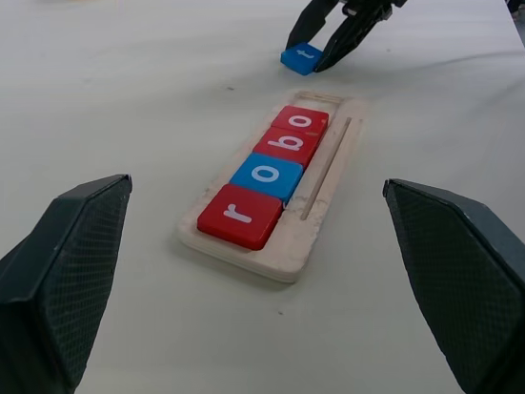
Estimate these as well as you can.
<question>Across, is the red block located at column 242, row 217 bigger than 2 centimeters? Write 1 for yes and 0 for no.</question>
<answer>1</answer>
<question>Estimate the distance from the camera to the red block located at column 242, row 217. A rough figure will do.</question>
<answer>About 18 centimeters.</answer>
